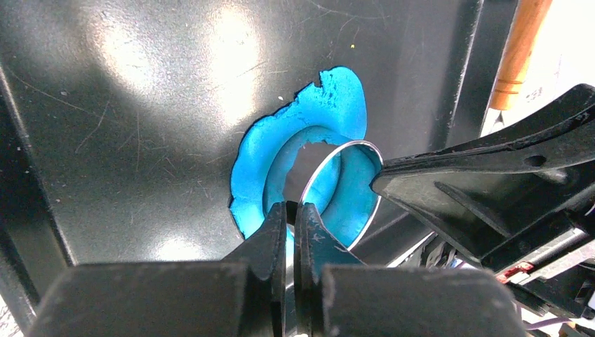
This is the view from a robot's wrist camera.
Q1. Using depth, how far is the surface at x=221, y=224 from the surface at x=224, y=219? (Unit: mm) Just the number.
A1. 3

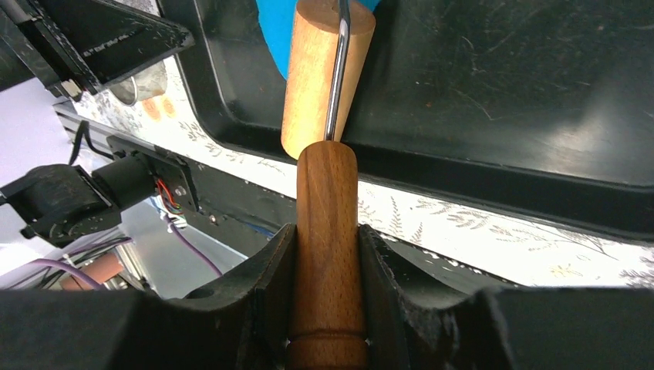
Q2. Using depth, how far is the surface at x=457, y=64 from the surface at x=220, y=270? (Unit: mm) Just the number.
A2. 450

